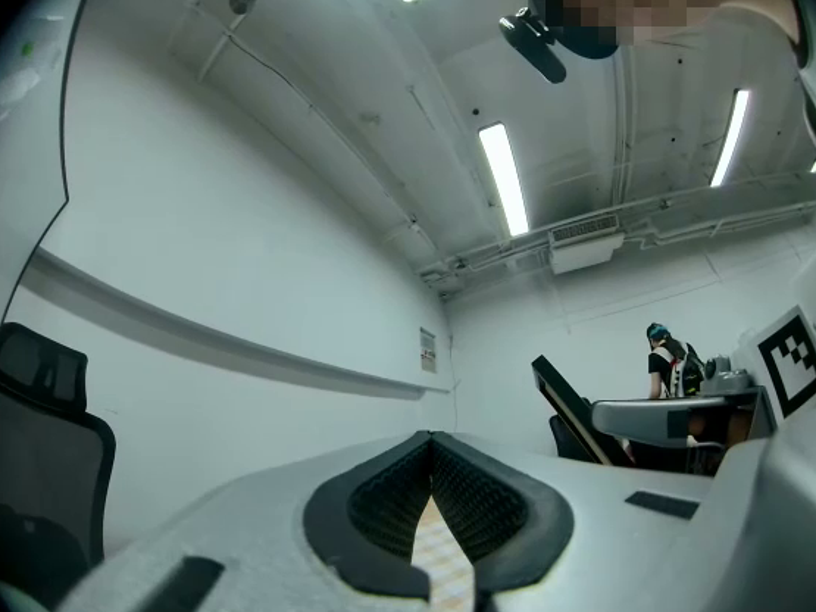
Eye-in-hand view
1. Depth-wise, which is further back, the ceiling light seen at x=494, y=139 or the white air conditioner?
It would be the white air conditioner.
